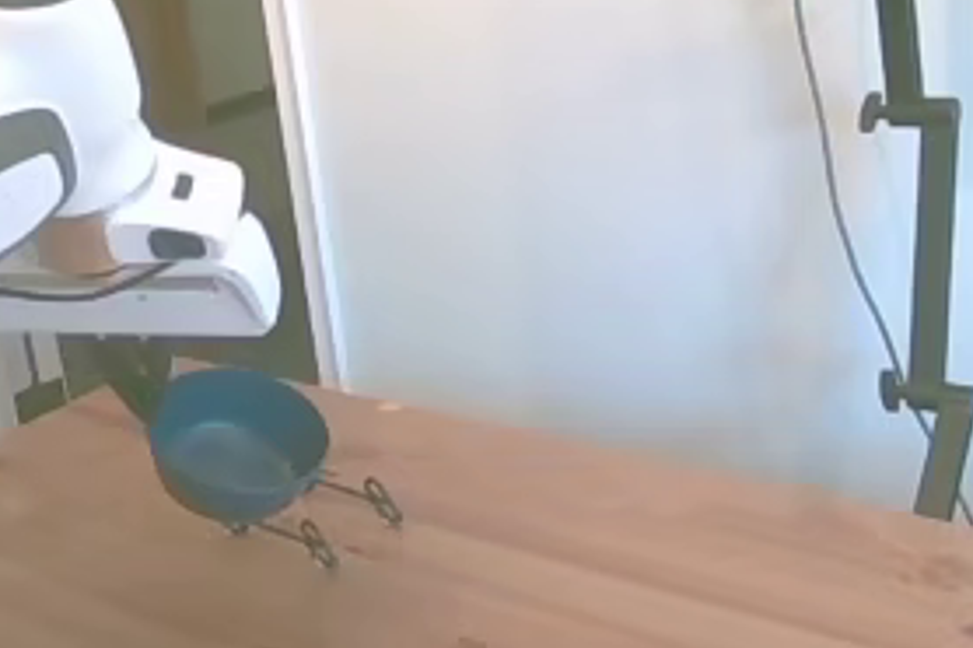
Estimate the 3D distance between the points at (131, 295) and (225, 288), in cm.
5.9
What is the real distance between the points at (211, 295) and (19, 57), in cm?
20.2
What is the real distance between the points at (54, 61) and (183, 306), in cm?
19.5
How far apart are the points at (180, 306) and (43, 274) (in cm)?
8.3
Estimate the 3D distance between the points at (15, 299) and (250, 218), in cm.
15.3
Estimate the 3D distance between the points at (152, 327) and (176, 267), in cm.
6.7
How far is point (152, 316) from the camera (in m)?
0.83
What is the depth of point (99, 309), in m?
0.83
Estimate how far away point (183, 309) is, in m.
0.82
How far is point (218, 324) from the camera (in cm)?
82.5
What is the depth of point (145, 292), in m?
0.81
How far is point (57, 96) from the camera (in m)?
0.69
